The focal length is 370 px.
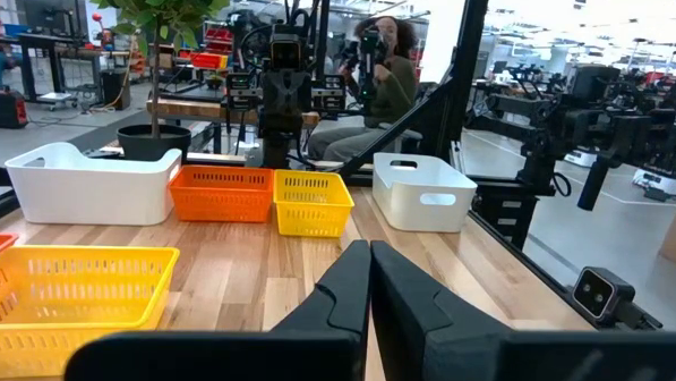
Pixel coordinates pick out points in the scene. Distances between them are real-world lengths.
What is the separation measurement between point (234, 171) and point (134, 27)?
0.882 feet

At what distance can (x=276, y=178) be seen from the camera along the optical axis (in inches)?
24.63

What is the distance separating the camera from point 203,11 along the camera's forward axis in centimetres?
58.4

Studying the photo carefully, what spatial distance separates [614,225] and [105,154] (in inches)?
151.38

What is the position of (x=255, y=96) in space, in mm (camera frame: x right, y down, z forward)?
(-157, -177, 700)

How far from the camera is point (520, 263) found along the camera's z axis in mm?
537

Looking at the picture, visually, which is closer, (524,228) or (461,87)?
(461,87)

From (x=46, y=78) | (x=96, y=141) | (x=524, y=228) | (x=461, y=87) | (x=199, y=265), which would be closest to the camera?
(x=199, y=265)

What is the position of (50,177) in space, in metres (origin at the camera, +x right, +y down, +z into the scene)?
(-0.369, -0.017, 0.468)

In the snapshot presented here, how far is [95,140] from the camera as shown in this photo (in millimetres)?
3710

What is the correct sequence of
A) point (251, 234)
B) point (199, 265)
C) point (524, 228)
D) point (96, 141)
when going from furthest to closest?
point (96, 141)
point (524, 228)
point (251, 234)
point (199, 265)

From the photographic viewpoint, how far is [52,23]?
14.134 ft

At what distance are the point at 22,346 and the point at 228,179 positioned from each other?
37.5 cm

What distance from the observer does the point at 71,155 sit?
1.894ft

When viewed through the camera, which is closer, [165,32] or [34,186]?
[34,186]

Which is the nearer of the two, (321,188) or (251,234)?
(251,234)

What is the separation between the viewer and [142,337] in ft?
0.111

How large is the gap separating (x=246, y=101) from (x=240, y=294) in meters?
0.422

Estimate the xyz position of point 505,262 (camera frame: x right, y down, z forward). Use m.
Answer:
(0.247, 0.106, 0.535)

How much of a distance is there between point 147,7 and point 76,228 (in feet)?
1.110

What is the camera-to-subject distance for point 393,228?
0.608 metres

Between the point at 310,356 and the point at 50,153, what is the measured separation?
69.1 cm

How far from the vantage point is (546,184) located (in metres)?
0.886
